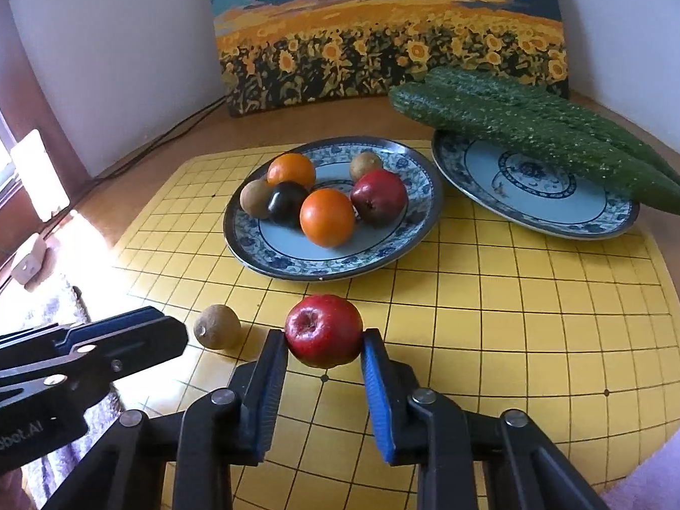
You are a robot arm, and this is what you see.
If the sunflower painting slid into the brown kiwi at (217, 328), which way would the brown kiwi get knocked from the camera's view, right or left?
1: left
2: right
1

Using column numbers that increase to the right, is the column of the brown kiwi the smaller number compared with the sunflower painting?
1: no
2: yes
2

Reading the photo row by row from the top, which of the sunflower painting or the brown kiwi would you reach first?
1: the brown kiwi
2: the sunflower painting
2

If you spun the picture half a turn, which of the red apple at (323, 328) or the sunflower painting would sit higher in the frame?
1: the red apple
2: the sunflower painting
1

